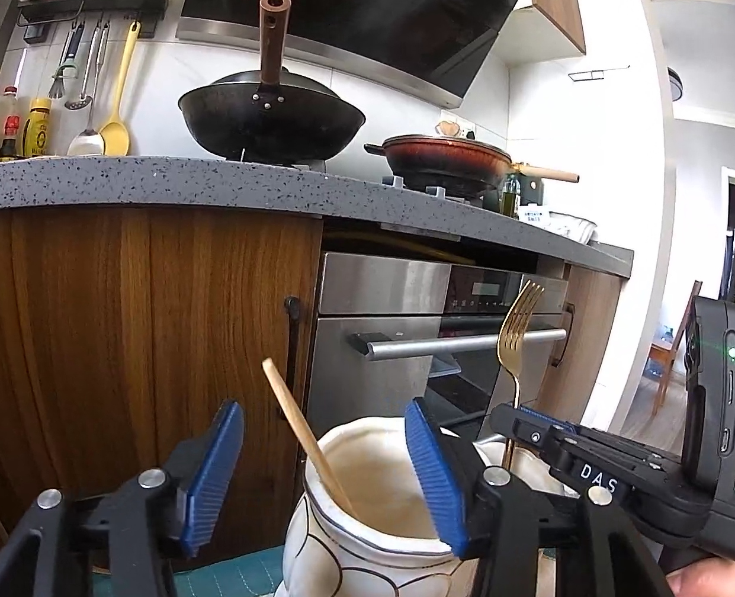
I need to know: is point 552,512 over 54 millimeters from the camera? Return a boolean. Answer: true
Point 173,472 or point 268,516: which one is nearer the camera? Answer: point 173,472
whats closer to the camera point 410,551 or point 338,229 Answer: point 410,551
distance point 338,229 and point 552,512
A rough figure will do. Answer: 420 millimeters
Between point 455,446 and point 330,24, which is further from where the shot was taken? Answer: point 330,24
